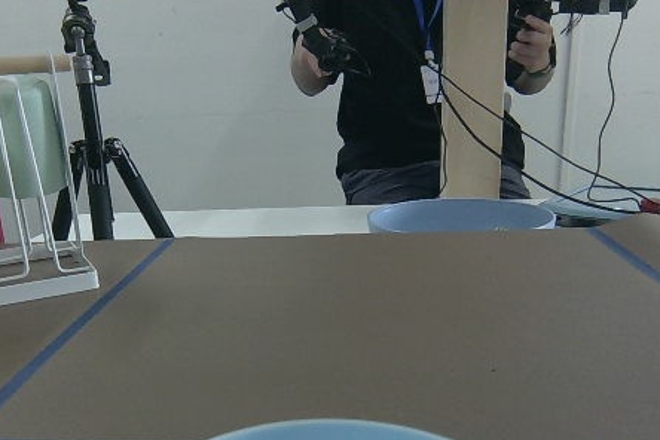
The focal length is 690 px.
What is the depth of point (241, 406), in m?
0.343
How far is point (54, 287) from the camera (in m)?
0.532
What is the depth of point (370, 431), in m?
0.197
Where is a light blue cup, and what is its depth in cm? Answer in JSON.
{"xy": [436, 214], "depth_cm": 82.7}
